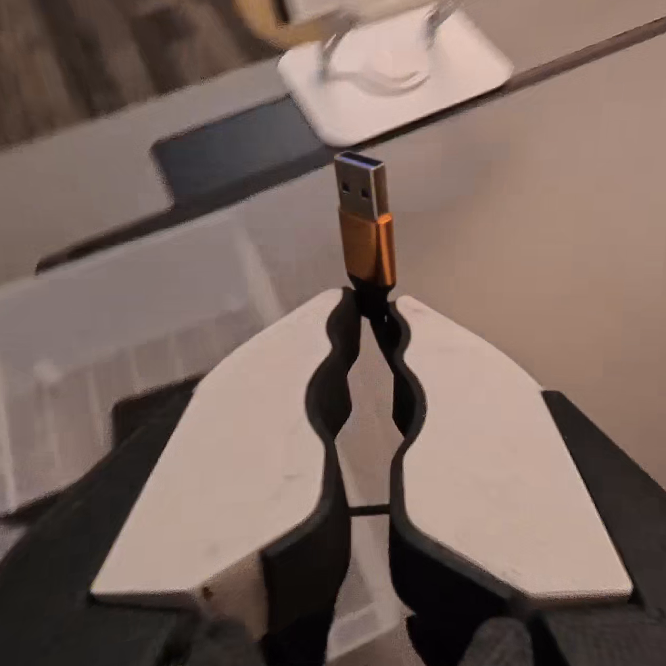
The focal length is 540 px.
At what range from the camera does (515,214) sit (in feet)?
1.668

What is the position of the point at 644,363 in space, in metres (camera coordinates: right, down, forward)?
(0.258, 0.025, 0.427)

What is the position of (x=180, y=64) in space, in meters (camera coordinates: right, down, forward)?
(-0.469, -0.850, 1.782)

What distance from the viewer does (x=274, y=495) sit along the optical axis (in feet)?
0.252

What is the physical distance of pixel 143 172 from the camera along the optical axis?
1.877ft

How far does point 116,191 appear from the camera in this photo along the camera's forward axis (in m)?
0.563

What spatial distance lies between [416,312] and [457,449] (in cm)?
4.1

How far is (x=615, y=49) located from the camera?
1.988ft

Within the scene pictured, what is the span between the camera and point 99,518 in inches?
2.97

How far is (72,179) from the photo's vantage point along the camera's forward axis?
57.6cm

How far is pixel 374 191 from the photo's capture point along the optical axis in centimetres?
11.4

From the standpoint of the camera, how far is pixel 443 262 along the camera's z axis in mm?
490

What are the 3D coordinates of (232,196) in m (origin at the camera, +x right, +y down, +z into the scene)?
(-0.095, -0.134, 0.548)
